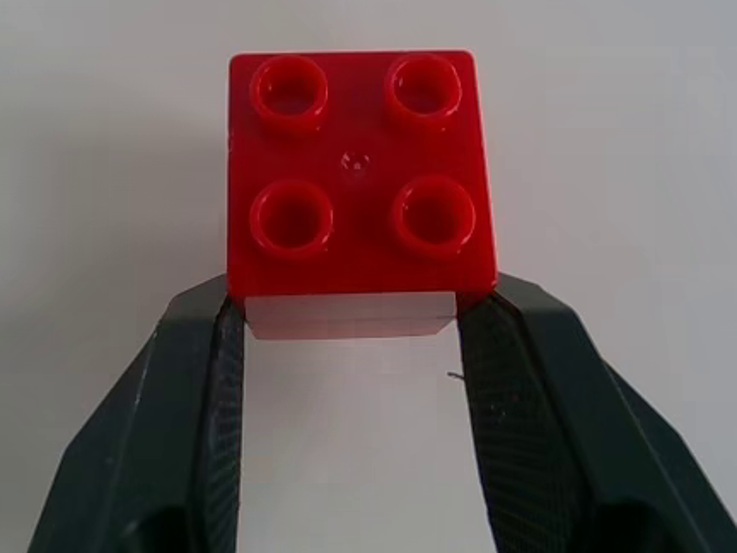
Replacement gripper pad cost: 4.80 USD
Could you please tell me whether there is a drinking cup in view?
No, there is no drinking cup in view.

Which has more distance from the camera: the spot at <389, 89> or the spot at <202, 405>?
My answer is the spot at <389, 89>.

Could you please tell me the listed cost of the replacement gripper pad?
4.80 USD

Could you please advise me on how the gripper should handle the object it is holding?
Please keep a steady, even grip on its two opposite sides so that it doesn't slip or twist.

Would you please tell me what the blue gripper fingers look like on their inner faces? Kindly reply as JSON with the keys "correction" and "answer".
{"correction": "The gripper fingers are dark, close to black, rather than blue.", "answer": "Their inner faces look ridged."}

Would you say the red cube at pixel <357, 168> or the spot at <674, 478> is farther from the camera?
I think the red cube at pixel <357, 168>.

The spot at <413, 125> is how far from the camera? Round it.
9 centimeters, roughly.

